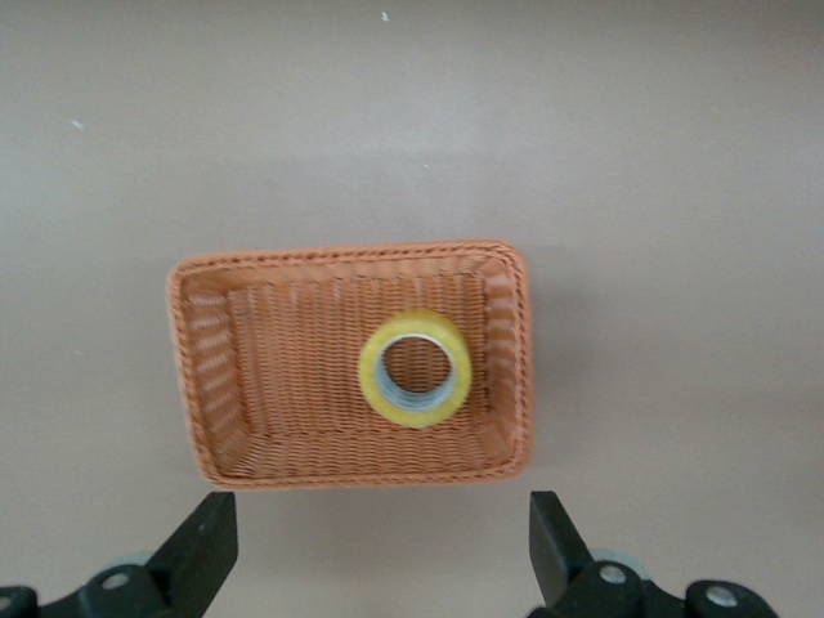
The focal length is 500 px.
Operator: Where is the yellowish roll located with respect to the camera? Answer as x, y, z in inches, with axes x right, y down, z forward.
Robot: (-0.3, 3.7, 19.8)
